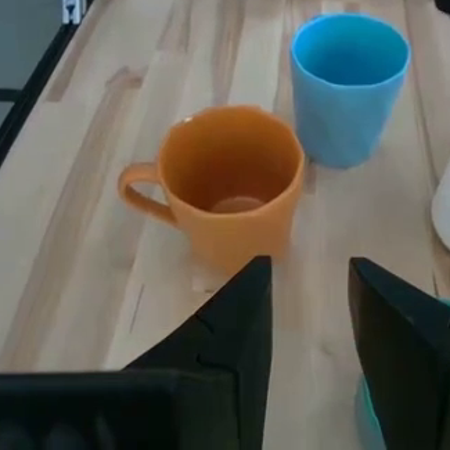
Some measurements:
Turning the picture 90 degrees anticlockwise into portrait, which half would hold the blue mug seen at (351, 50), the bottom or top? Top
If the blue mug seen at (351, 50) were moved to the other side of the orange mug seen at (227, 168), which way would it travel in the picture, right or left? Left
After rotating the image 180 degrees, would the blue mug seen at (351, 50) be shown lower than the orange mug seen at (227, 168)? Yes
